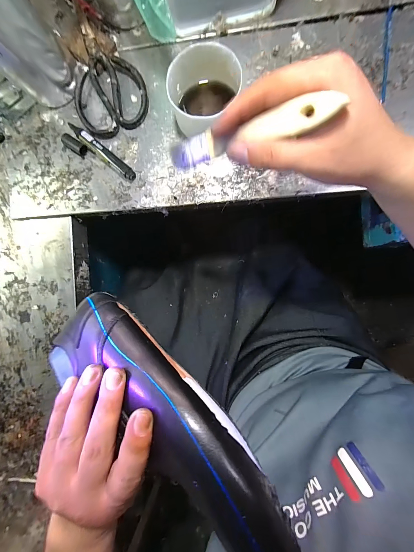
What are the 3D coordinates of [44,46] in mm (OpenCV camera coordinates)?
(-210, -297, 314)

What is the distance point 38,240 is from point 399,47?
59.1cm

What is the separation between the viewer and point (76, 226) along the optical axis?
387 mm

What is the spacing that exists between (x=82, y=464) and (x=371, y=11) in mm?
612

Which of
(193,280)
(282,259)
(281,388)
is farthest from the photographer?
(193,280)

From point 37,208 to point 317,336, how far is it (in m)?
0.519

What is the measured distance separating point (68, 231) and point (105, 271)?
19.7cm

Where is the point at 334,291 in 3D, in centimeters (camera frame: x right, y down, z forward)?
(25.4, 3.2, 46.8)

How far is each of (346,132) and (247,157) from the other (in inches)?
2.58

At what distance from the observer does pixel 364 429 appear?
231mm

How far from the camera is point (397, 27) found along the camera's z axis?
12.84 inches

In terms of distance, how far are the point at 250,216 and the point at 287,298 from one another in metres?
0.206

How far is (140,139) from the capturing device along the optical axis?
0.360 m

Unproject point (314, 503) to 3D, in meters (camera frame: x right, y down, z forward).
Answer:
(0.096, 0.202, 0.206)

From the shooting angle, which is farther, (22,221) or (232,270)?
(232,270)

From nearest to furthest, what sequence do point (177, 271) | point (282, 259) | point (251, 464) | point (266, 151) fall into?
1. point (251, 464)
2. point (266, 151)
3. point (282, 259)
4. point (177, 271)

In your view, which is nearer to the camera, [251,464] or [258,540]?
[258,540]

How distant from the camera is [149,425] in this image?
0.159 metres

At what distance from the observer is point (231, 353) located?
1.470ft

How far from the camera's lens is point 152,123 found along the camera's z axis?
36.0 cm

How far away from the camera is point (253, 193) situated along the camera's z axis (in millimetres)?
344

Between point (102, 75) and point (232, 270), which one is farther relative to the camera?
point (232, 270)

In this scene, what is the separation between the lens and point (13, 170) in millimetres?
379
